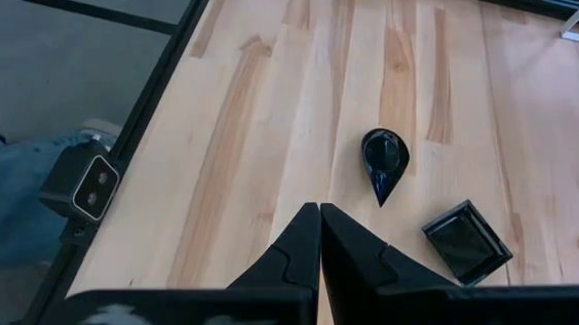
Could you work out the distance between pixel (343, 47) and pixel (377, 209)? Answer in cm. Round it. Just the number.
21

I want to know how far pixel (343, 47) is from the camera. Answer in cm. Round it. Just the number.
41

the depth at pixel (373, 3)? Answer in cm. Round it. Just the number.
46

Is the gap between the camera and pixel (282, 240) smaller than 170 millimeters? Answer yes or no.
Yes

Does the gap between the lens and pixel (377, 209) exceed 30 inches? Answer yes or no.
No

